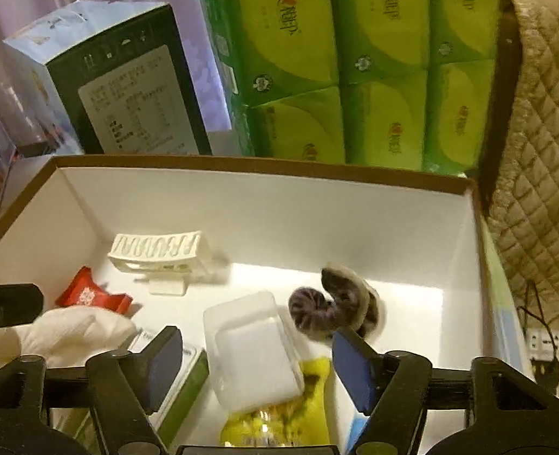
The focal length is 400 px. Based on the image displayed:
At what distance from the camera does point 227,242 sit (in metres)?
0.336

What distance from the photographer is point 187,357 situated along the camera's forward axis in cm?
26.6

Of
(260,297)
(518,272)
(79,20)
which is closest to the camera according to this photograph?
(260,297)

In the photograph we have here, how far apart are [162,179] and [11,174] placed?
0.398 meters

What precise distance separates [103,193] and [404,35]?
286mm

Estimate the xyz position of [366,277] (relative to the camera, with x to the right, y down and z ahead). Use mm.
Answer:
(72, 41, 326)

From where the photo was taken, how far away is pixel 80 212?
359 millimetres

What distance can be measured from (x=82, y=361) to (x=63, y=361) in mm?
15

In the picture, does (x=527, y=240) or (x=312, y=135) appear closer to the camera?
(x=312, y=135)

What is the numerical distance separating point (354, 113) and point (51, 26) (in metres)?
0.339

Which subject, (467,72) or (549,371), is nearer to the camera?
(467,72)

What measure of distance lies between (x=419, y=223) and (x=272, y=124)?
0.440ft

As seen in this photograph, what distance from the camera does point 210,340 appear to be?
294mm

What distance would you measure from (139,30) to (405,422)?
346 millimetres

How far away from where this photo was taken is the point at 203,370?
0.275 metres

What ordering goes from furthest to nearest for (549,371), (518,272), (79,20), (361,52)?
(518,272) > (549,371) > (79,20) > (361,52)

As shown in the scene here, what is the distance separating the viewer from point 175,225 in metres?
0.339

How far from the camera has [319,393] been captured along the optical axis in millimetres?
249

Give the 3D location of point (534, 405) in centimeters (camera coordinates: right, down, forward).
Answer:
(5.4, 3.6, 6.6)

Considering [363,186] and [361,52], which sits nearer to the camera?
[363,186]

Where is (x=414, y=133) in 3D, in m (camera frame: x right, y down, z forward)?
(0.125, -0.087, 0.353)

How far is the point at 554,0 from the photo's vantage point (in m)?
0.310

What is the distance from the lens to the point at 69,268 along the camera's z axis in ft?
1.147
